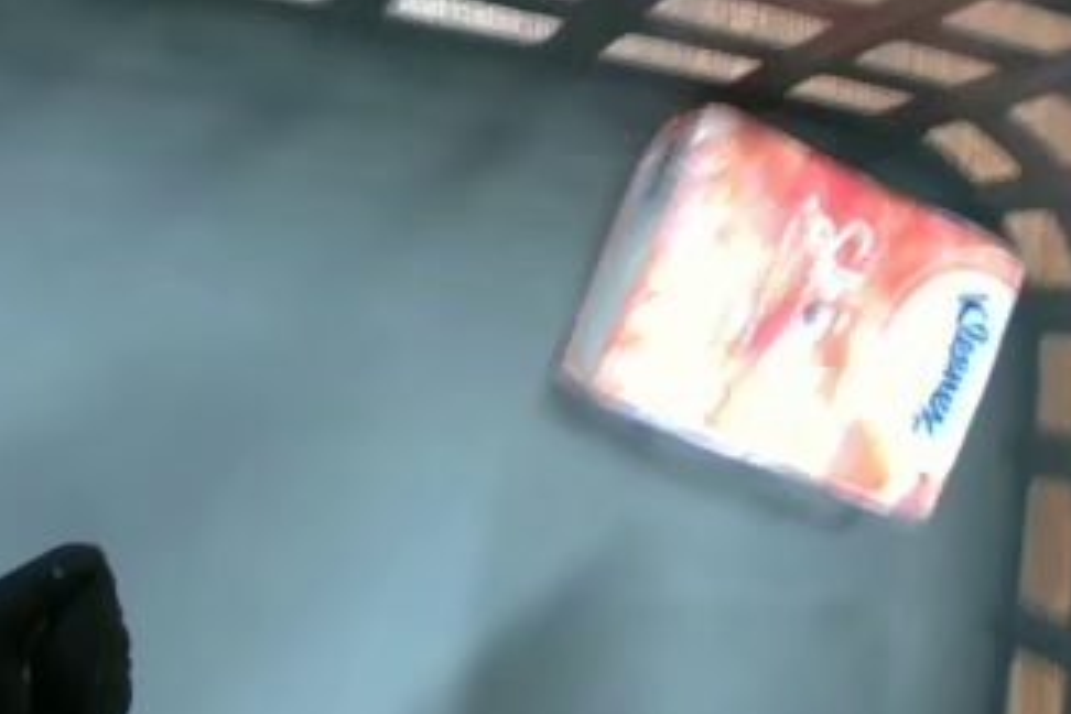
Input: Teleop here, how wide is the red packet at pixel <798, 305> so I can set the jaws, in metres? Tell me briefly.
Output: roughly 0.074 metres
